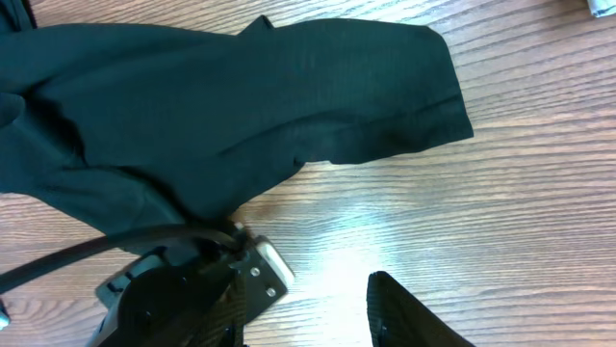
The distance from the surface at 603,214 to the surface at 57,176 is 557 millimeters.
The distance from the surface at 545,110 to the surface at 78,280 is 584 millimeters.
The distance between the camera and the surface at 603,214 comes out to 268 millimeters.
